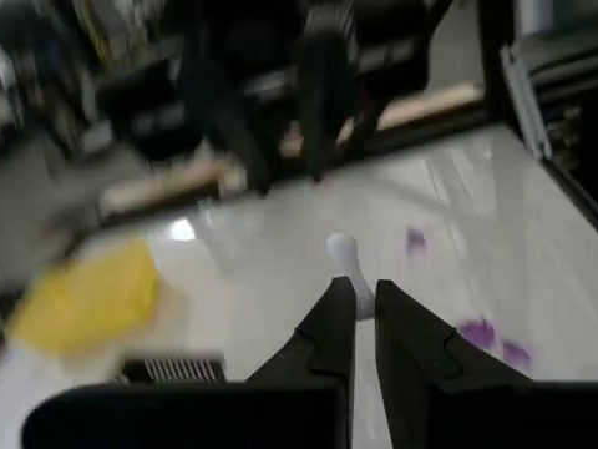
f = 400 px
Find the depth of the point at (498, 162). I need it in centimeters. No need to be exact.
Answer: 48 centimeters.
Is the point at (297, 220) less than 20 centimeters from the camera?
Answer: No.
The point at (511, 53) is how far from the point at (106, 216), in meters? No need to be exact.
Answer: 0.71 meters.
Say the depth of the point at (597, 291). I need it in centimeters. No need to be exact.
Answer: 30 centimeters.
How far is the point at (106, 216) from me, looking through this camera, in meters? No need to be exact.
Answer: 0.76 meters.
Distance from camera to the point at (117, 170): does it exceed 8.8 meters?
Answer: No.
